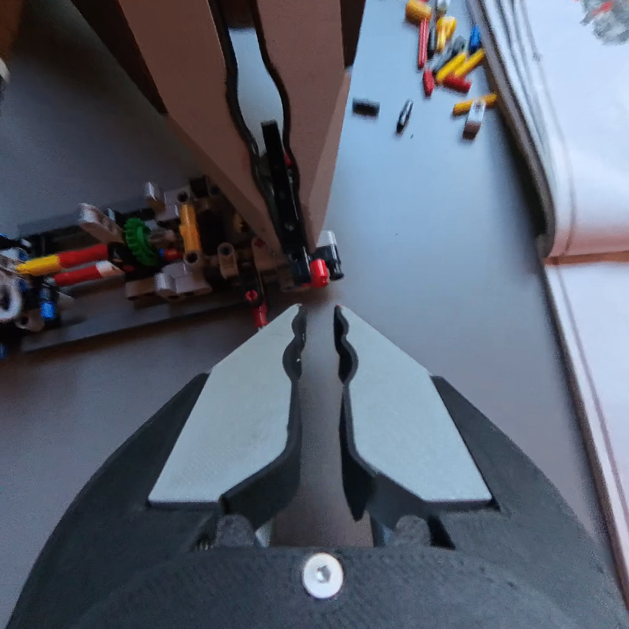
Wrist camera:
How far off is the surface at (47, 583) from whoever took this picture? Round it. Write numbers in words. five centimetres
Find the depth of the surface at (30, 491). Round it. Write numbers in words. sixteen centimetres
What distance separates the surface at (262, 427) from the camera? Round it. Write numbers in words. eight centimetres
